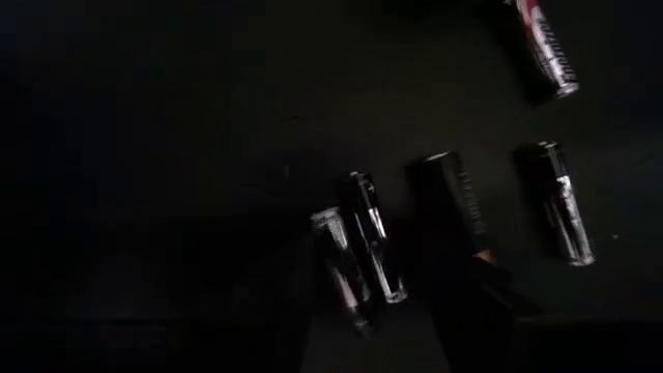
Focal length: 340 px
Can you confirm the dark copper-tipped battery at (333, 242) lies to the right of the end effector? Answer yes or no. No.
